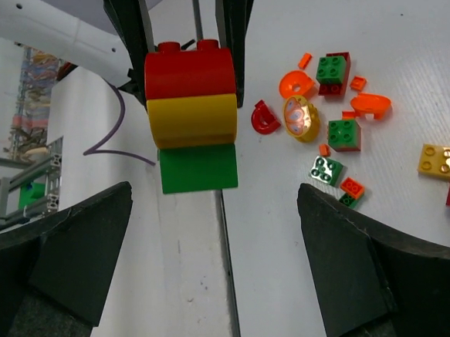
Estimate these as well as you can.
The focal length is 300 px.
**Question:** Calling sorted(objects, key=lambda o: o.y) on pixel coordinates with y pointing down, which is first, the red lego brick @ [201, 72] or the yellow brick @ [437, 161]?
**Answer:** the red lego brick

**Question:** Moving straight from the camera at a steady speed, which of the yellow brick @ [437, 161] or the red lego brick @ [201, 72] would be reached later?
**Answer:** the yellow brick

**Question:** If a caption for this image read 'the red lego brick @ [201, 72] is on the left, the yellow brick @ [437, 161] is on the right', would the caption contain an error?
**Answer:** no

**Question:** If the arm swaps the places of the red lego brick @ [201, 72] and the yellow brick @ [437, 161], which way does the red lego brick @ [201, 72] travel in the image, right or left?
**Answer:** right

**Question:** If you scatter-plot the objects' pixel coordinates on matplotlib's default y-up axes without inverting them, which of the red lego brick @ [201, 72] or the yellow brick @ [437, 161] is plotted lower?
**Answer:** the red lego brick

